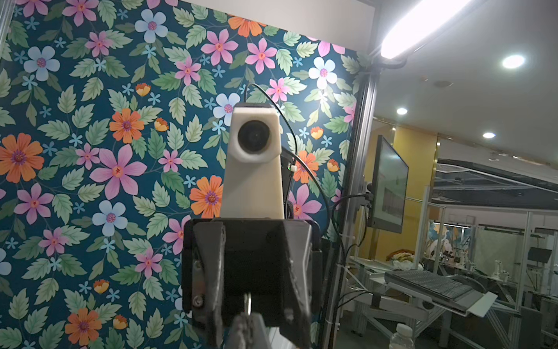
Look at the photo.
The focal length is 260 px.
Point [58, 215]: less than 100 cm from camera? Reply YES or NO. YES
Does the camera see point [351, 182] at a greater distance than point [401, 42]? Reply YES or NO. YES
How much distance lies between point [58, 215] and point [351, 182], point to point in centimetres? 79.5 cm
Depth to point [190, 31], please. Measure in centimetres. 71.5 cm
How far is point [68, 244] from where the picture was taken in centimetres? 62.0 cm
